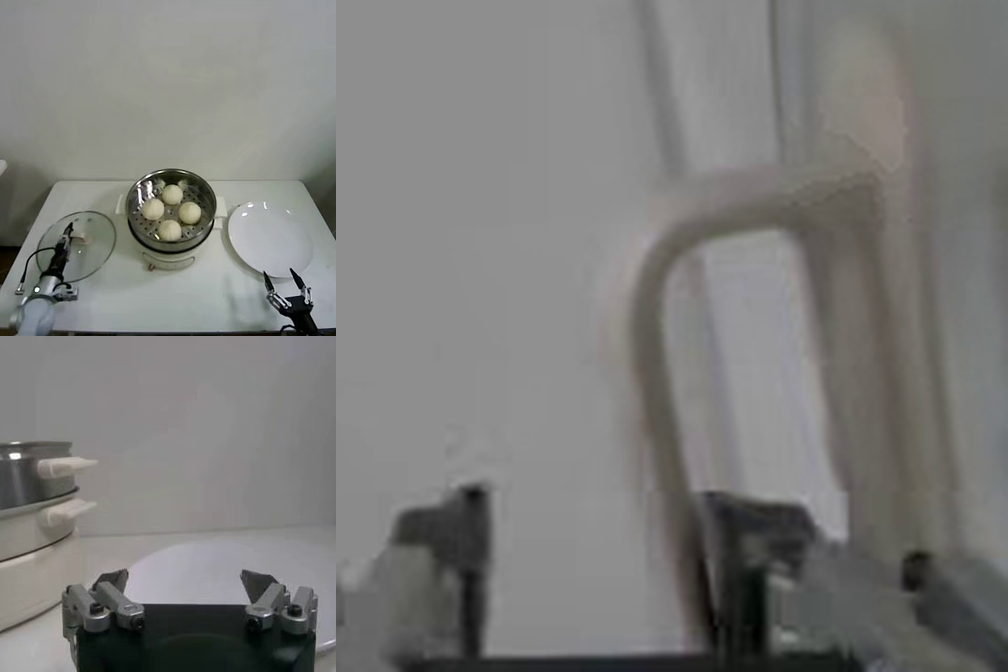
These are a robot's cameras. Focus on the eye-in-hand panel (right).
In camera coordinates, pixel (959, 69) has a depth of 260 mm.
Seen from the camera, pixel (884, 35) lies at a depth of 273 mm.
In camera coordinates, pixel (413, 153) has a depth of 508 mm.
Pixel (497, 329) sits 525 mm from the camera.
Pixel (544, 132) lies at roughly 515 mm from the camera.
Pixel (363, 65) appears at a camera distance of 499 mm.
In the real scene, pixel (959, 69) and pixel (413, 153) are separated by 291 mm, point to point.
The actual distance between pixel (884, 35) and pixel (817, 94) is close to 54 mm.
